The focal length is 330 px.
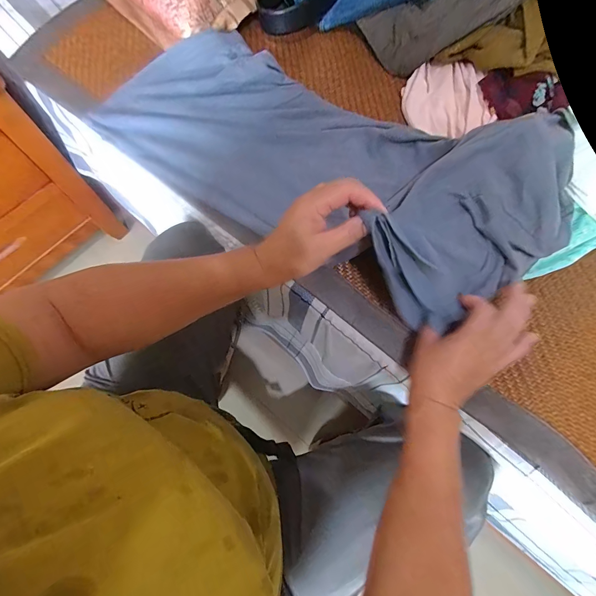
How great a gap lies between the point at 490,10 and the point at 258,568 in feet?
2.210

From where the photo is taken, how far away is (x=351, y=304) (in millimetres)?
424

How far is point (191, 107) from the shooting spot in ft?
1.605

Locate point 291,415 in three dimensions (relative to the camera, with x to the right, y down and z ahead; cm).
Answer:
(-1.6, 29.6, 83.1)

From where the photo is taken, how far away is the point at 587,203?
0.433 m

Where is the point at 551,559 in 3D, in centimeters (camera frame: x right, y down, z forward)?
(40.6, 41.8, 52.7)

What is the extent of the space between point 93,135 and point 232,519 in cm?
69.8

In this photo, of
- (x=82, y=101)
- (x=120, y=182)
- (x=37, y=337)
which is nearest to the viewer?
(x=37, y=337)

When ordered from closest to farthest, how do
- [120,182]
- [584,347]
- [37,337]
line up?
[37,337], [584,347], [120,182]

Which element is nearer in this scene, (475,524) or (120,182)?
(475,524)

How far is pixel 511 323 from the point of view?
350mm

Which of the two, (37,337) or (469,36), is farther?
(469,36)

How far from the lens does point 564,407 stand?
37.1cm

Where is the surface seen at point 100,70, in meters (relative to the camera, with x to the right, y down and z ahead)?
(-0.314, -0.363, 0.525)

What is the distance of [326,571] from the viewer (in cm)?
38.5

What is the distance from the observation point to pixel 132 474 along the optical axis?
0.747 feet

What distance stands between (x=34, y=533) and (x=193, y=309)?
0.191 meters

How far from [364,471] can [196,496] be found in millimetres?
258

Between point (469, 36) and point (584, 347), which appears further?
point (469, 36)

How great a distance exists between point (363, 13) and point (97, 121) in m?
0.448

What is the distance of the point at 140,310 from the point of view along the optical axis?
0.303m

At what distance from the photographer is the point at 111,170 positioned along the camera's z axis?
716mm

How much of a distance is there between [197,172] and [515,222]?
0.416 metres
